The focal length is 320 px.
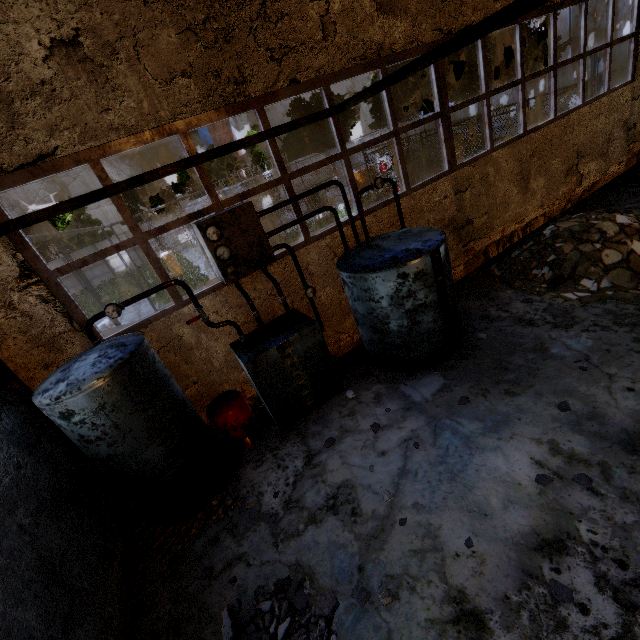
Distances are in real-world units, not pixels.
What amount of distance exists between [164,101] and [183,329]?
3395 mm

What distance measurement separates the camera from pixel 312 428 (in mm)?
5660

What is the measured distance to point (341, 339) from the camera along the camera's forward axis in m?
7.13

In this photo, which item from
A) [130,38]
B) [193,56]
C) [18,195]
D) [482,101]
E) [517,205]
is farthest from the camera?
[18,195]

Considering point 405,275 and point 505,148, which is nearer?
point 405,275

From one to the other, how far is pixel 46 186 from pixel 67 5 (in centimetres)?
9736

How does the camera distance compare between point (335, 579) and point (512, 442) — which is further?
point (512, 442)

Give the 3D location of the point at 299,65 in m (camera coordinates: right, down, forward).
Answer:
(-0.34, -4.17, 5.24)

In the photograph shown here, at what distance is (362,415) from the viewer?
5.52 m

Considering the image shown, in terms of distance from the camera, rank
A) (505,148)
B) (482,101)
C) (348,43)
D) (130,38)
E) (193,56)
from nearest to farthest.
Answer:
1. (130,38)
2. (193,56)
3. (348,43)
4. (482,101)
5. (505,148)

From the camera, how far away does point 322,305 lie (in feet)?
21.9

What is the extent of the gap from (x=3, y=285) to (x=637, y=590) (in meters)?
7.62

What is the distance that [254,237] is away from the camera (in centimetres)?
522

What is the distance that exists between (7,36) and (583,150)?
12971mm

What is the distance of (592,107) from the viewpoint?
9.19 m

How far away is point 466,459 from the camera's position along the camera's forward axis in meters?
4.24

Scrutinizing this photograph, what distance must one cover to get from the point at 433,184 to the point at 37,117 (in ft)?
22.6

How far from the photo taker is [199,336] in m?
5.64

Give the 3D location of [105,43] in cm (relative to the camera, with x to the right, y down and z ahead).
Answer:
(-275, -354, 410)

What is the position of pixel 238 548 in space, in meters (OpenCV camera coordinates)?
(-1.08, 3.04, 4.26)

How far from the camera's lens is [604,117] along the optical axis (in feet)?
31.4

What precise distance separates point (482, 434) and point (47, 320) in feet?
20.9

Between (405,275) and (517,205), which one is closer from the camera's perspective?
(405,275)
